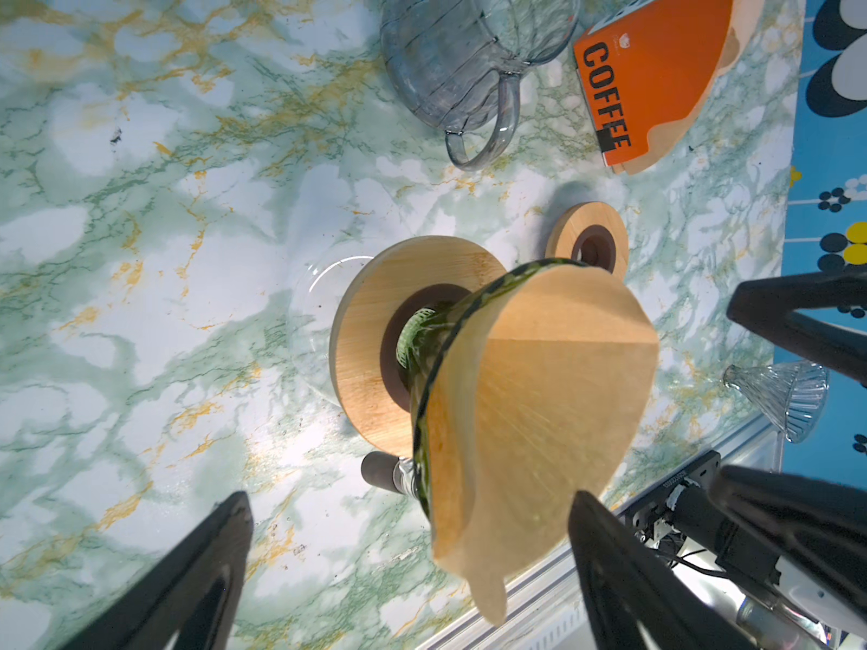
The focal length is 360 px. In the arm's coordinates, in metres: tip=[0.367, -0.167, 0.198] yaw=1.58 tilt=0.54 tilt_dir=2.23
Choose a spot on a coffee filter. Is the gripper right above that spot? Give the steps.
Coffee filter: pixel (541, 404)
Where the gripper would land: (336, 408)
Gap right in the picture ≈ 0.074 m
Gap up in the picture ≈ 0.002 m
Picture right, in the arm's axes = (cos(yaw), sin(yaw)) = (cos(1.58), sin(1.58)) = (-0.009, 1.000)
Picture up, in the arm's axes = (-sin(yaw), cos(yaw)) = (-1.000, -0.009)
Move = gap right · picture right + gap up · picture up = 0.074 · (-0.009, 1.000) + 0.002 · (-1.000, -0.009) = (-0.003, 0.074) m
New position = tip + move = (0.367, -0.167) + (-0.003, 0.074) = (0.364, -0.093) m
Length of the move = √((-0.003)² + 0.074²) = 0.074 m
Lined up (within 0.02 m)? 0.074 ≥ 0.02, so no
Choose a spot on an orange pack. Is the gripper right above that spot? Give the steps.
Orange pack: pixel (653, 73)
Where the gripper would land: (336, 408)
Gap right in the picture ≈ 0.274 m
Gap up in the picture ≈ 0.187 m
Picture right, in the arm's axes = (cos(yaw), sin(yaw)) = (cos(1.58), sin(1.58)) = (-0.009, 1.000)
Picture up, in the arm's axes = (-sin(yaw), cos(yaw)) = (-1.000, -0.009)
Move = gap right · picture right + gap up · picture up = 0.274 · (-0.009, 1.000) + 0.187 · (-1.000, -0.009) = (-0.189, 0.272) m
New position = tip + move = (0.367, -0.167) + (-0.189, 0.272) = (0.178, 0.105) m
Length of the move = √((-0.189)² + 0.272²) = 0.331 m
Lined up (within 0.02 m)? 0.331 ≥ 0.02, so no
